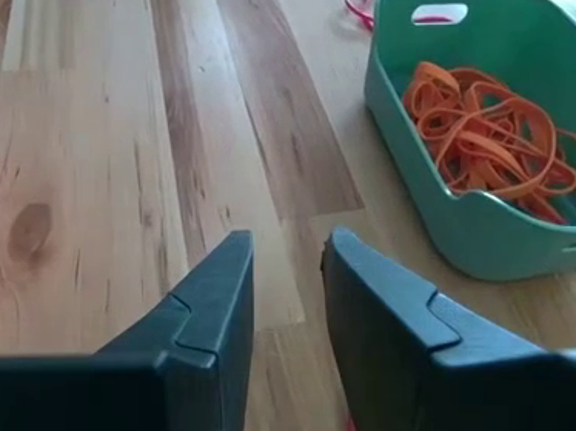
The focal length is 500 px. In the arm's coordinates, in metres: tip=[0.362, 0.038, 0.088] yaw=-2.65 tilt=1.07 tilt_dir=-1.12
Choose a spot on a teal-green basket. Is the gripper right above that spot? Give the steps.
Teal-green basket: at (516, 39)
Spot straight below the gripper: (256, 391)
Offset right in the image ≈ 0.145 m
Offset up in the image ≈ 0.180 m
Image right, in the arm's axes = (cos(yaw), sin(yaw)) = (cos(-2.65), sin(-2.65)) = (-0.882, -0.472)
Image up, in the arm's axes = (-sin(yaw), cos(yaw)) = (0.472, -0.882)
Move = offset right * image right + offset up * image up = 0.145 * (-0.882, -0.472) + 0.180 * (0.472, -0.882) = (-0.043, -0.227) m
Goal = tip + move = (0.362, 0.038) + (-0.043, -0.227) = (0.319, -0.189) m
Length of the move = sqrt((-0.043)^2 + (-0.227)^2) = 0.231 m
Lined up (within 0.02 m)? 0.231 >= 0.02, so no
